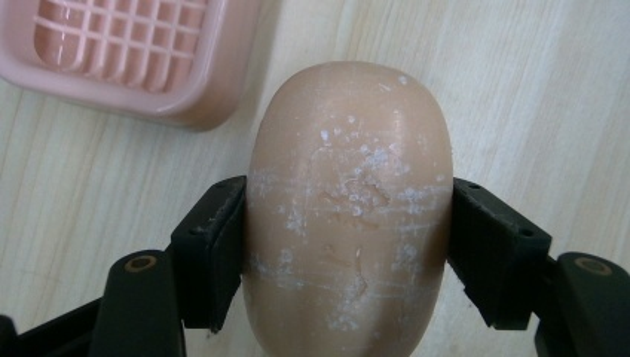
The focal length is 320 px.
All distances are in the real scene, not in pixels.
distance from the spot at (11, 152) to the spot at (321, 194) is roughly 16 centimeters
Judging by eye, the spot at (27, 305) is 15 centimeters from the camera.
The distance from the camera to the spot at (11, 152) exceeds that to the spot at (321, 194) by 7 centimeters.
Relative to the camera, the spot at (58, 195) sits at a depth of 14 centimeters.
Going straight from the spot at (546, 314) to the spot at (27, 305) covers 20 centimeters.
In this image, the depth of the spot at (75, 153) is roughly 14 centimeters.
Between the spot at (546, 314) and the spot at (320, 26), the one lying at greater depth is the spot at (320, 26).
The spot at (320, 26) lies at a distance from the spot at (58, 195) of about 14 centimeters.
